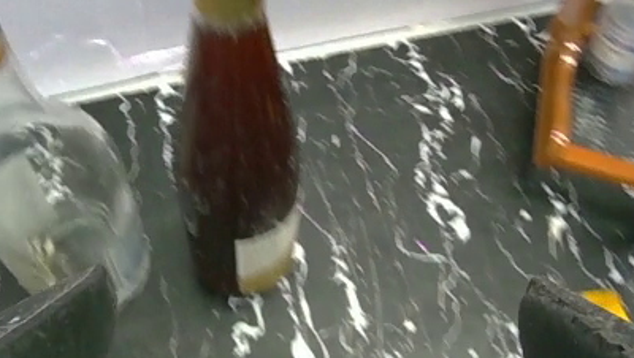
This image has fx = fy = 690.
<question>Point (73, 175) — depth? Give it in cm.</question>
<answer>36.6 centimetres</answer>
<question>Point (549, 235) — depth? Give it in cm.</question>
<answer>53.6 centimetres</answer>
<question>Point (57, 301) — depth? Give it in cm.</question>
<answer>12.4 centimetres</answer>
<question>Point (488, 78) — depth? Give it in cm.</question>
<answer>61.4 centimetres</answer>
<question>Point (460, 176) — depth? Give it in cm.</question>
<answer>55.9 centimetres</answer>
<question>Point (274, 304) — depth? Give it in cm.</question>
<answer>49.1 centimetres</answer>
